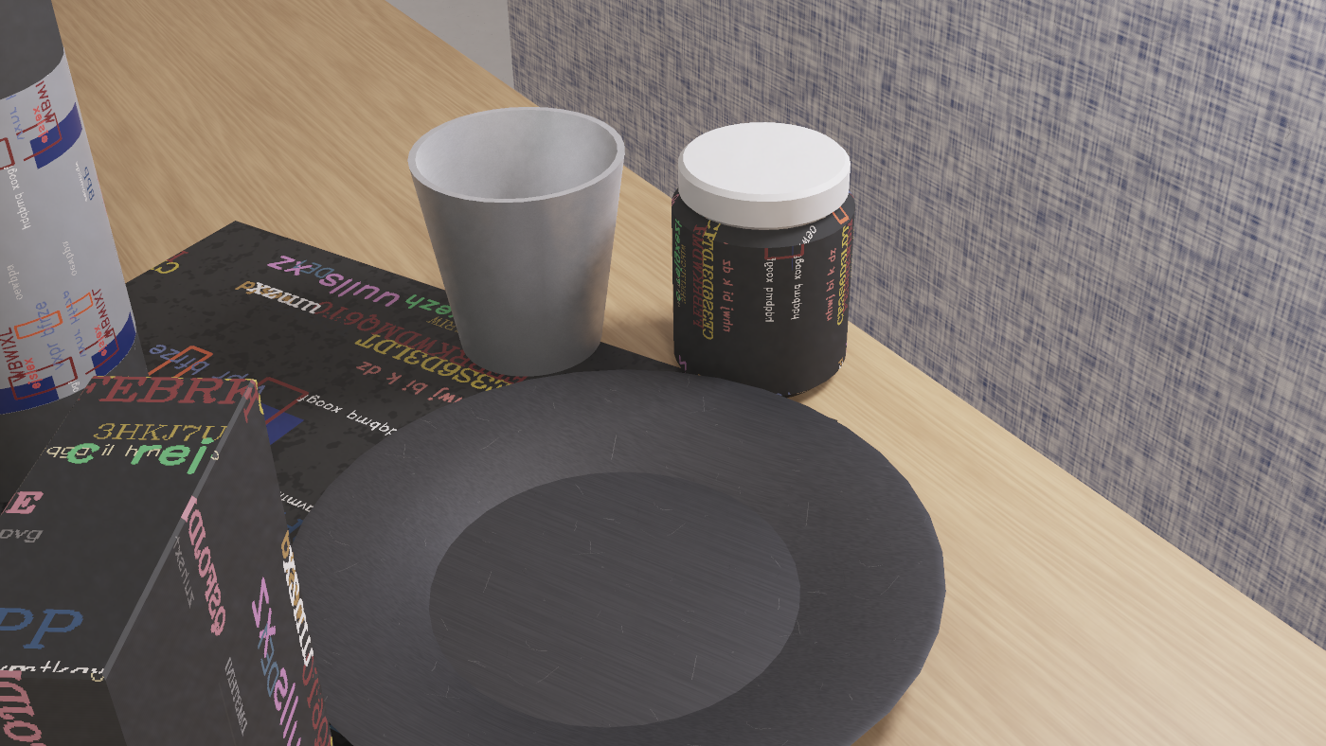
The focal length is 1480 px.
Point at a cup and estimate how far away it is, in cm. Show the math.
Location: (523, 247)
Endpoints: (438, 265), (616, 212)
Apparent size = sqrt((616 - 438)^2 + (265 - 212)^2) = 186 px
Actual size: about 7.5 cm
Depth = focal length * actual size / apparent size = 1480 * 7.5 / 186 = 59.7 cm
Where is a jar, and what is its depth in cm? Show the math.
Location: (762, 257)
Endpoints: (752, 385), (768, 122)
Apparent size = sqrt((768 - 752)^2 + (385 - 122)^2) = 263 px
Actual size: about 10.6 cm
Depth = focal length * actual size / apparent size = 1480 * 10.6 / 263 = 59.7 cm
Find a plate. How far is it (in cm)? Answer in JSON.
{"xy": [618, 572], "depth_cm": 51.3}
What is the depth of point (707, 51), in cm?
119.4
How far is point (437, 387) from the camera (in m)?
0.614
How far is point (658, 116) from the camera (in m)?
1.295
